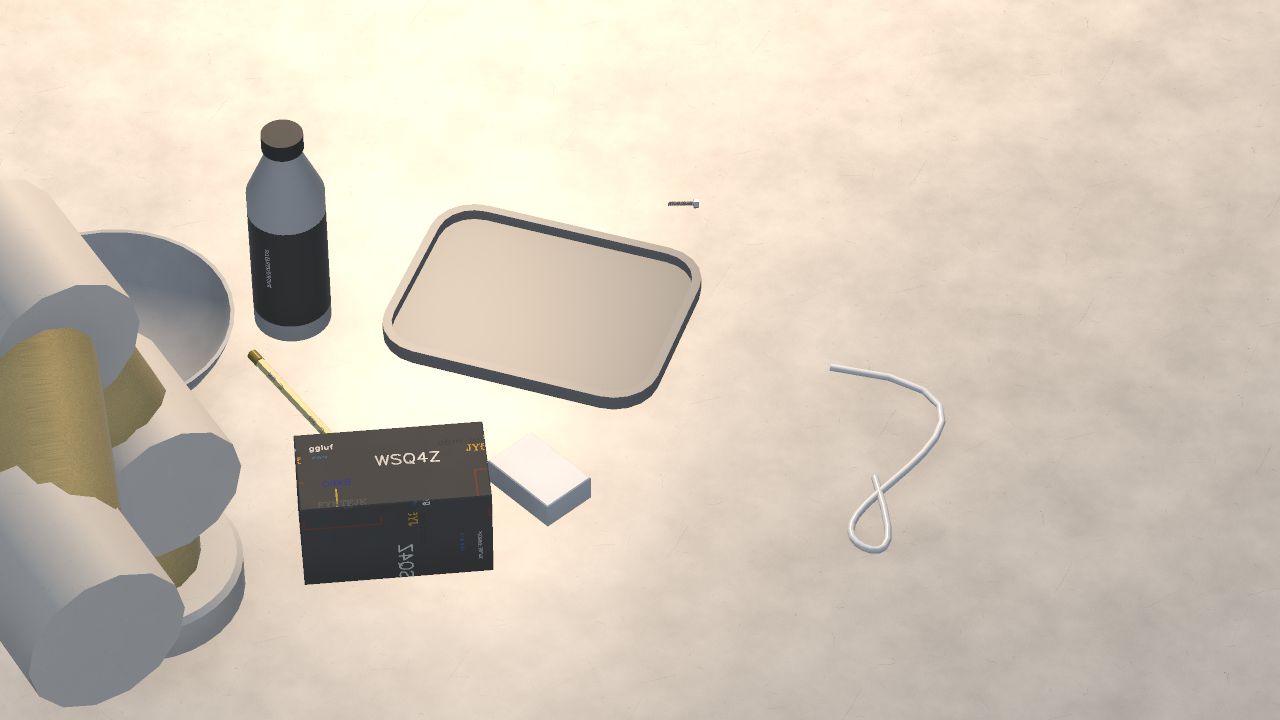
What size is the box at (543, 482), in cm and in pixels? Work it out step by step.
Physical span ≈ 6.6 cm
Endpoints: (503, 451), (575, 507)
Span in the image = √((575 - 503)² + (507 - 451)²) = 91 px
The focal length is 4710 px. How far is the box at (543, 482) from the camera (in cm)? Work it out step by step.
Depth = focal length × physical span / span in the image = 4710 × 6.6 / 91 = 341.6 cm
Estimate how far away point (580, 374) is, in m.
3.370
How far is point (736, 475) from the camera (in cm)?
330.4
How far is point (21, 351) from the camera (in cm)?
291.7
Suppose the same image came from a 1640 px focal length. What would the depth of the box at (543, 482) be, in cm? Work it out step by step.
Depth = focal length × physical span / span in the image = 1640 × 6.6 / 91 = 118.9 cm
